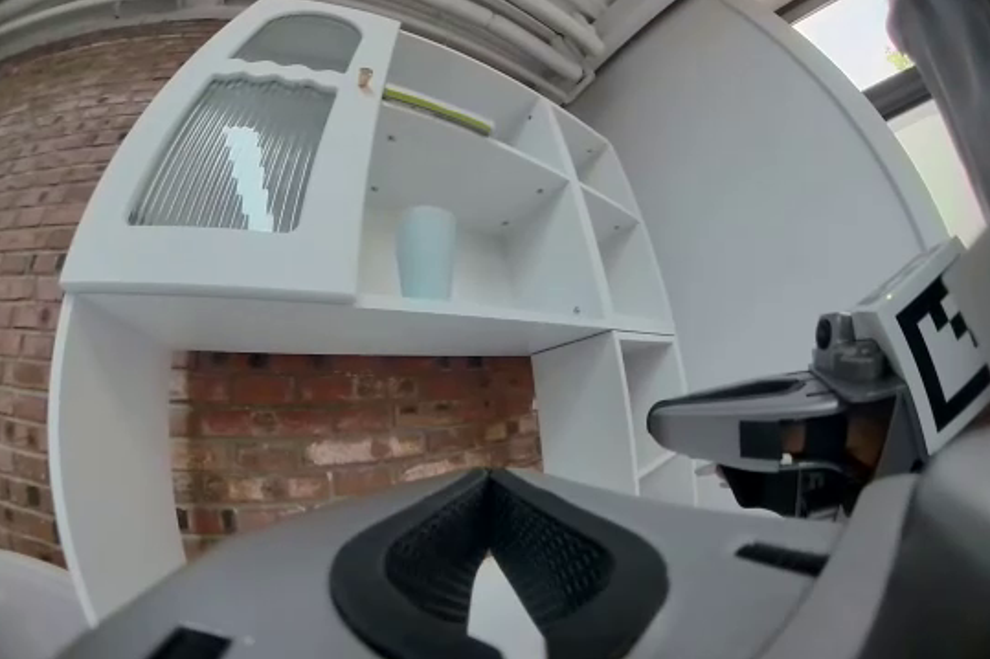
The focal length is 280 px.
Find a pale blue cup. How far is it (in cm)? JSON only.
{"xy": [425, 252], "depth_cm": 30.4}
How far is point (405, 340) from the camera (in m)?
0.399
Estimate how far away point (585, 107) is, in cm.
117.8
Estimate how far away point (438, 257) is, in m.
0.309
